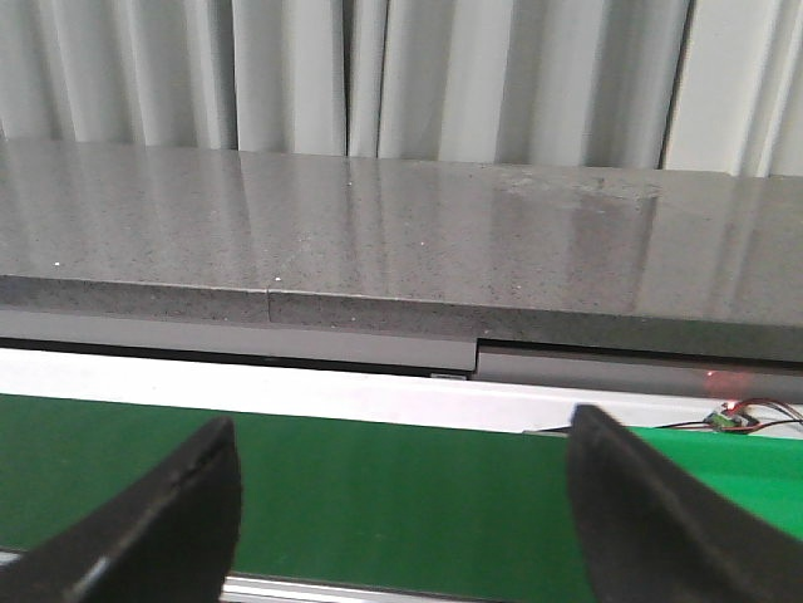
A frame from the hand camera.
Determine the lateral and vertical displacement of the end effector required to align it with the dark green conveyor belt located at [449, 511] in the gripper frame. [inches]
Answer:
right: 1.2 inches, down: 8.0 inches
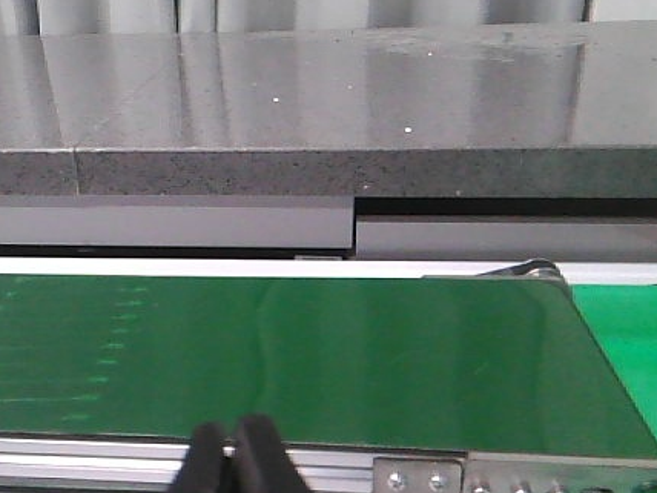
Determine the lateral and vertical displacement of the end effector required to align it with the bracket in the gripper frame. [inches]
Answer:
right: 2.7 inches, down: 4.3 inches
